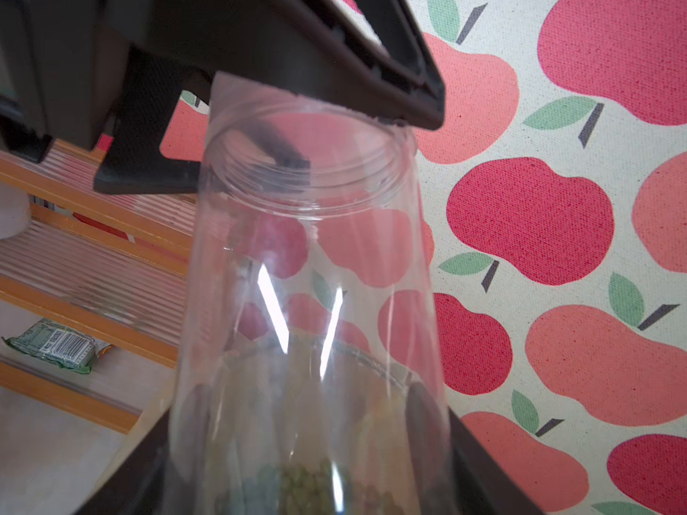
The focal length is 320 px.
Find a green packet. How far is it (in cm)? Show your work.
Pixel: (54, 341)
Opposite edges: (25, 332), (94, 359)
Size in pixels = √((94 − 25)² + (359 − 332)²) = 74 px
True size ≈ 10.5 cm
Distance from the camera = focal length × true size ÷ size in pixels = 320 × 10.5 ÷ 74 = 45.4 cm
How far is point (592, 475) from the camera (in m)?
0.46
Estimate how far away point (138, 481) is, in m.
0.06
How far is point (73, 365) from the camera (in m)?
0.41
